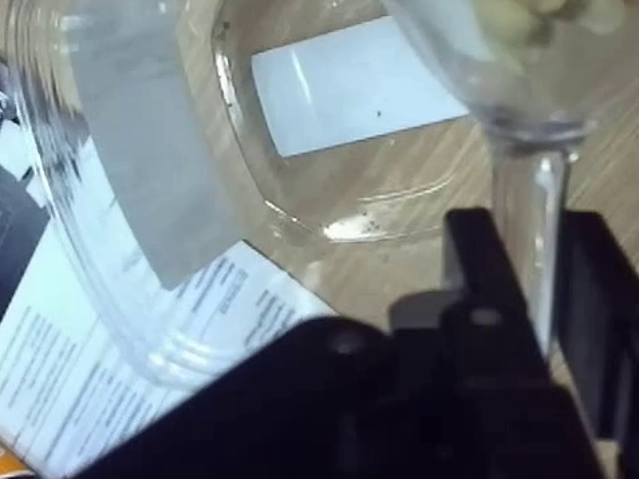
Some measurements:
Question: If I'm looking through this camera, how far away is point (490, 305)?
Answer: Approx. 0.132 m

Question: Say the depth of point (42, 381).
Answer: Approx. 0.576 m

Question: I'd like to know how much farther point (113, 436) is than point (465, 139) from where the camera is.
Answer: Approx. 0.142 m

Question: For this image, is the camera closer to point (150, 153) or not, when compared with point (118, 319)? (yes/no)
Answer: Yes

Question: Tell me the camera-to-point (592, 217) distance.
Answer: Approx. 0.163 m

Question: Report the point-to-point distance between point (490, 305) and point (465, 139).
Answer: Approx. 0.298 m

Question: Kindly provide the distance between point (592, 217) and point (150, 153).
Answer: Approx. 0.287 m

